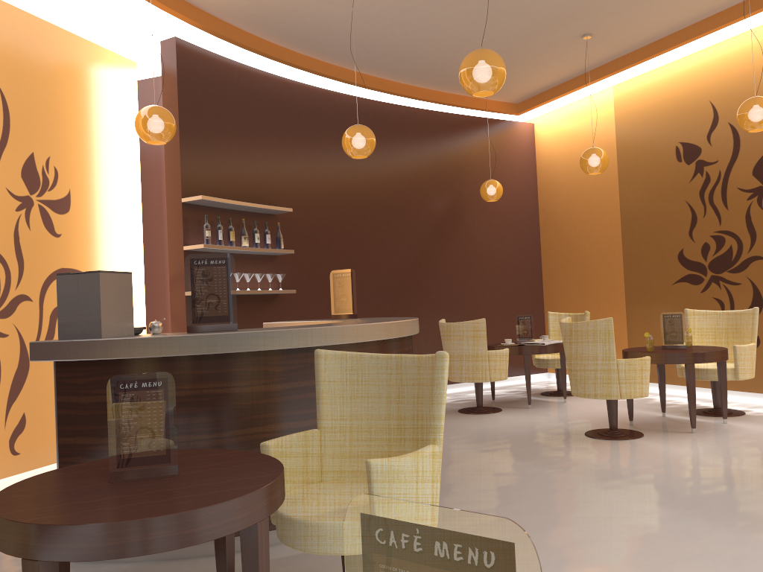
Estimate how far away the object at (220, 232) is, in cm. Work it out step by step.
Opposite edges: (218, 216), (220, 245)
Actual size ≈ 28.3 cm
Size in pixels = √((220 - 218)² + (245 - 216)²) = 29 px
Focal length ≈ 660 px
Distance from the camera = focal length · actual size / size in pixels = 660 · 28.3 / 29 = 644.1 cm
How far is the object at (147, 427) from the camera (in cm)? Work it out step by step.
Opposite edges: (140, 374), (144, 478)
Actual size ≈ 33.5 cm
Size in pixels = √((144 - 140)² + (478 - 374)²) = 104 px
Distance from the camera = focal length · actual size / size in pixels = 660 · 33.5 / 104 = 212.6 cm
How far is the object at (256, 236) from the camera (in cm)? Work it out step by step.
Opposite edges: (255, 220), (255, 248)
Actual size ≈ 28.1 cm
Size in pixels = 248 - 220 = 28 px
Distance from the camera = focal length · actual size / size in pixels = 660 · 28.1 / 28 = 662.4 cm
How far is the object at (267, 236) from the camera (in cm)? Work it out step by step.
Opposite edges: (266, 221), (267, 248)
Actual size ≈ 28.4 cm
Size in pixels = √((267 - 266)² + (248 - 221)²) = 27 px
Distance from the camera = focal length · actual size / size in pixels = 660 · 28.4 / 27 = 694.2 cm
